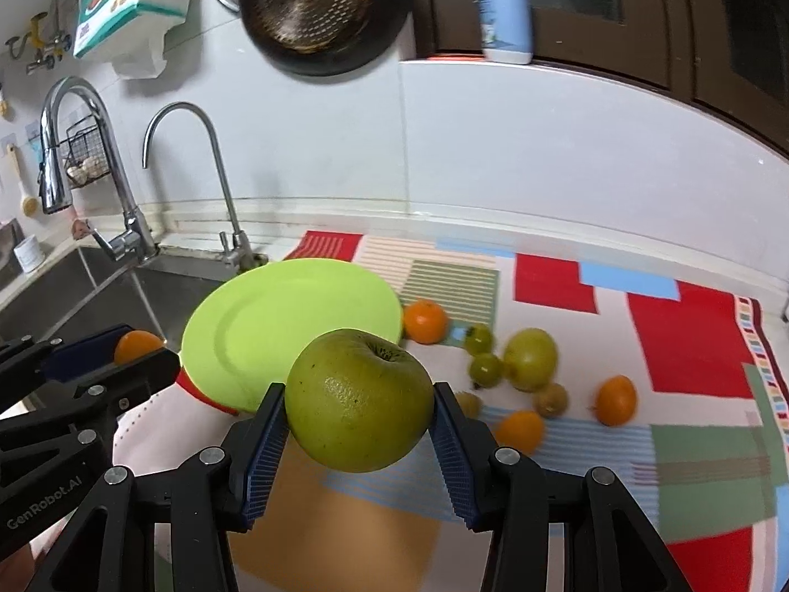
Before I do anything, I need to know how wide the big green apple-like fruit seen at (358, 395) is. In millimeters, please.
~43mm
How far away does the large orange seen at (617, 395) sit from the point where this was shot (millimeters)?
~197mm
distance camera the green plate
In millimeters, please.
~340mm
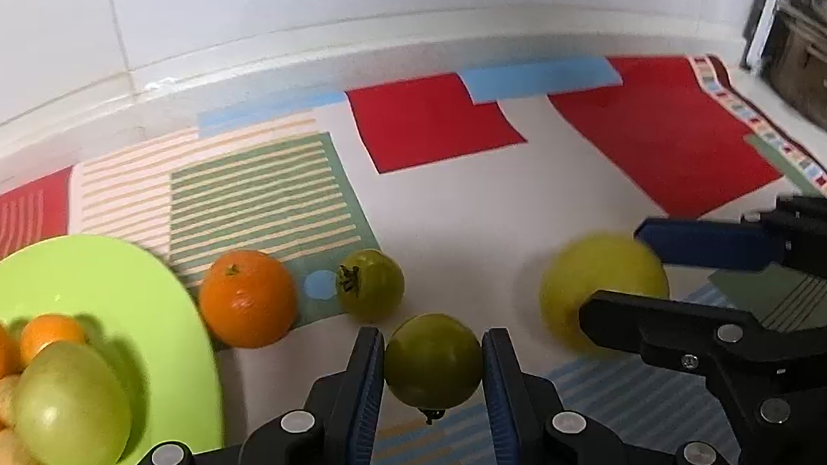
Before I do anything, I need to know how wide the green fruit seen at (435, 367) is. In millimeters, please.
~28mm
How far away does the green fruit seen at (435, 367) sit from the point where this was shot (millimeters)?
~113mm
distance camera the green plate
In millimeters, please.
~140mm
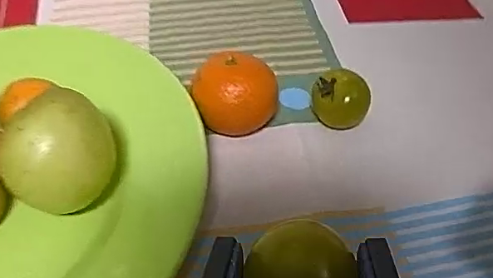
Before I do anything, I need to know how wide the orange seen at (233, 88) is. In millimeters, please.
~38mm
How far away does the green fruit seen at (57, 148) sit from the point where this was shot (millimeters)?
~175mm
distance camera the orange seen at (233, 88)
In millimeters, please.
~229mm
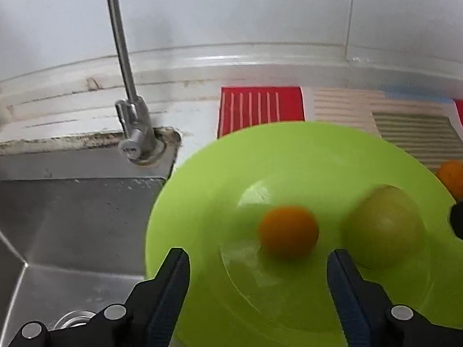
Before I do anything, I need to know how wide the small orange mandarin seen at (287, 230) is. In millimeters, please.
~37mm
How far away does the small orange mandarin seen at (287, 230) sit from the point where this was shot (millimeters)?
~172mm
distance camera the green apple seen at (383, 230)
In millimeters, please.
~165mm
